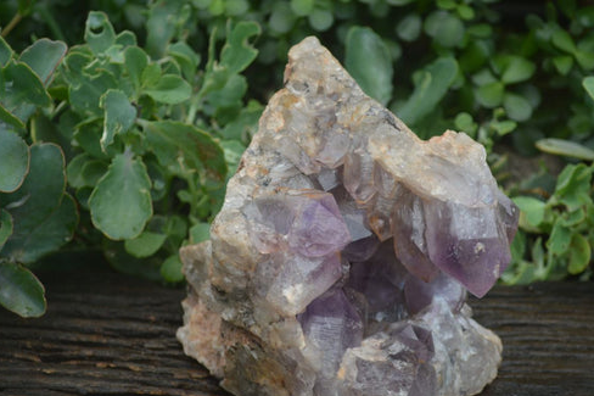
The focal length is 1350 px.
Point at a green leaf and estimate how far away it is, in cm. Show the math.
Position in the image: (41, 208)
Edges: (31, 262), (52, 144)
Size in pixels = √((52 − 31)² + (262 − 144)²) = 120 px
True size ≈ 5.9 cm
Distance = focal length × true size ÷ size in pixels = 1350 × 5.9 ÷ 120 = 66.4 cm
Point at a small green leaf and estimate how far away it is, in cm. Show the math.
Position in the image: (122, 199)
Edges: (115, 239), (130, 155)
Size in pixels = √((130 − 115)² + (239 − 155)²) = 85 px
True size ≈ 4.2 cm
Distance = focal length × true size ÷ size in pixels = 1350 × 4.2 ÷ 85 = 66.7 cm
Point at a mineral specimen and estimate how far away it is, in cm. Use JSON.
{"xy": [349, 265], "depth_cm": 61.8}
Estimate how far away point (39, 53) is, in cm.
66.3
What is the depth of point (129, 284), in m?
0.709
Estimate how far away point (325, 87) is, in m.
0.610
